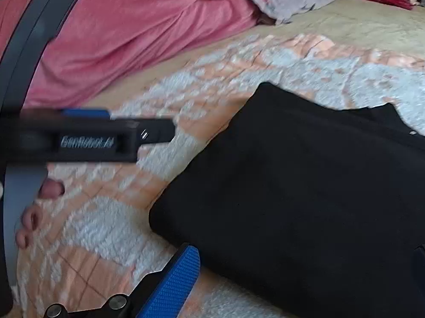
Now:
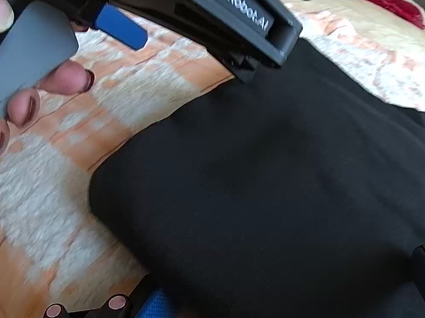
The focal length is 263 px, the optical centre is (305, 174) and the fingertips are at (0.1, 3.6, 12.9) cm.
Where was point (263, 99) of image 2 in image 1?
[236, 142]
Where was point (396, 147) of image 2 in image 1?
[338, 146]
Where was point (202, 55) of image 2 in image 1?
[202, 114]
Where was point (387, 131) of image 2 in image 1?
[333, 136]
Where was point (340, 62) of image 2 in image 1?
[312, 82]
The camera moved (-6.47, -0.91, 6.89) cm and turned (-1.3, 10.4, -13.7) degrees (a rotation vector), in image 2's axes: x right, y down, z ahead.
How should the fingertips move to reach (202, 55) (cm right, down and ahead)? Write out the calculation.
Same point in image 1: (202, 114)
Lens distortion: too large to triangulate
Estimated depth ≈ 19.6 cm
Right of the camera ≈ -8.8 cm
Down from the camera ≈ -10.1 cm
From the fingertips = (right, down, depth) - fingertips = (-8.8, -10.1, 19.6) - (0.1, 3.6, 12.9) = (-8.9, -13.7, 6.7) cm
Between the fingers? no
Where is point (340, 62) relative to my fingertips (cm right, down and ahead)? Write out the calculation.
Same point in image 1: (312, 82)
Lens distortion: small
With the camera's turn undone = (312, 82) rotated by (1.3, -10.4, 13.7) degrees = (287, 74)
Parallax in x = 287 - 340 = -53 px
Pixels from centre = 287 - 305 = -18 px
Depth = (focal length · move right - pixels from centre · move ahead) / parallax = (263 · (-6.47) - (-18) · 6.89) / (-53) = (-1701.61 - (-124.02)) / (-53) = -1577.59 / (-53) = 29.8 cm
Right of the camera ≈ 4.3 cm
Down from the camera ≈ -13.7 cm
From the fingertips = (right, down, depth) - fingertips = (4.3, -13.7, 29.8) - (0.1, 3.6, 12.9) = (4.2, -17.3, 16.9) cm
Between the fingers? no
